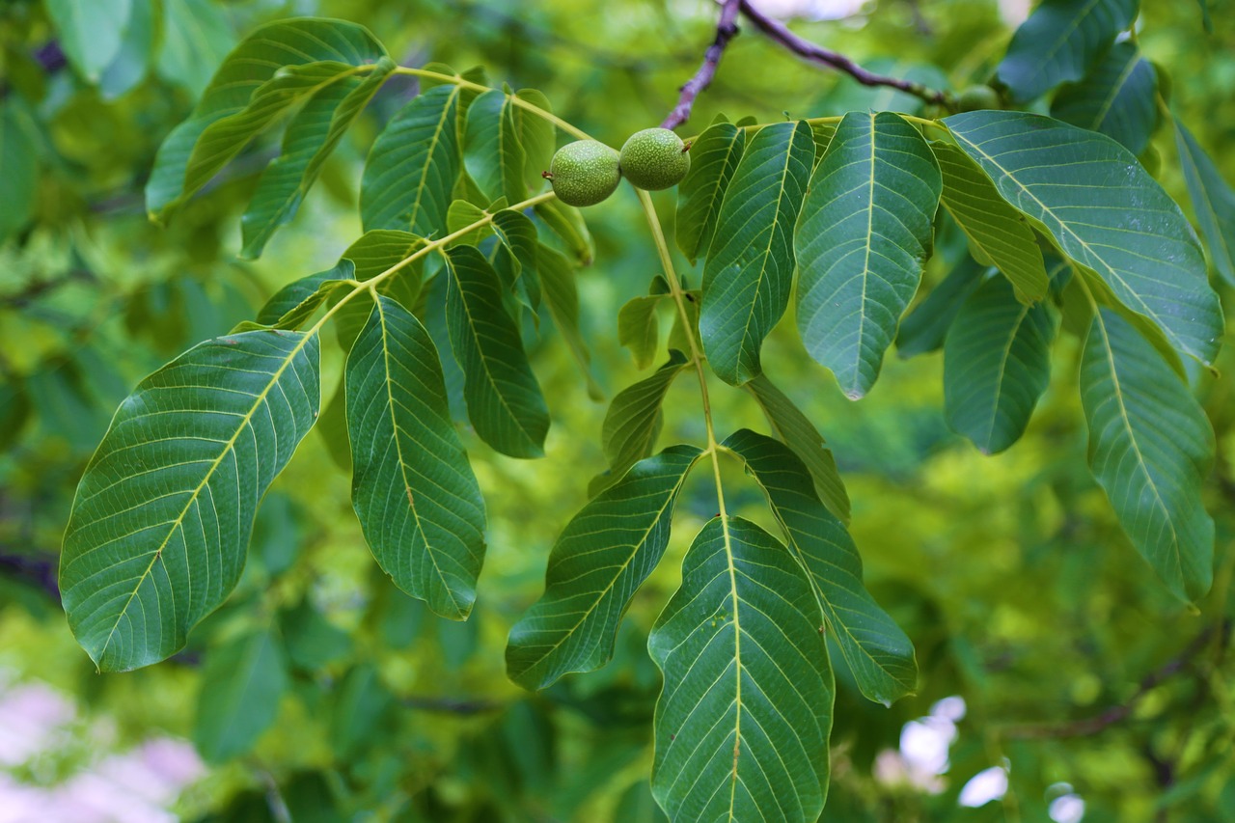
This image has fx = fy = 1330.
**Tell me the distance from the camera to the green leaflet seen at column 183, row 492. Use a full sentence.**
The z-distance from the camera to the green leaflet seen at column 183, row 492 is 53.7 centimeters.

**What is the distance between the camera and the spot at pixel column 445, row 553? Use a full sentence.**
In this image, the depth of the spot at pixel column 445, row 553 is roughly 56.5 centimeters.

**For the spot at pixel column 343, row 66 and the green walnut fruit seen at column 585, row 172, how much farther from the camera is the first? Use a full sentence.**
How much farther the spot at pixel column 343, row 66 is than the green walnut fruit seen at column 585, row 172 from the camera: 10.0 centimeters.

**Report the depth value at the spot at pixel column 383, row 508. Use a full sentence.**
The spot at pixel column 383, row 508 sits 55.9 centimeters from the camera.

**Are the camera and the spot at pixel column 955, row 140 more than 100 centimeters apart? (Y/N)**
N.

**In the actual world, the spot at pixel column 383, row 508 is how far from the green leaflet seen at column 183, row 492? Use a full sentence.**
The spot at pixel column 383, row 508 and the green leaflet seen at column 183, row 492 are 8.0 centimeters apart.

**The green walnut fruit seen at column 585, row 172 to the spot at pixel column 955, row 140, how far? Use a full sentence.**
Measured point to point, the green walnut fruit seen at column 585, row 172 and the spot at pixel column 955, row 140 are 16.0 centimeters apart.

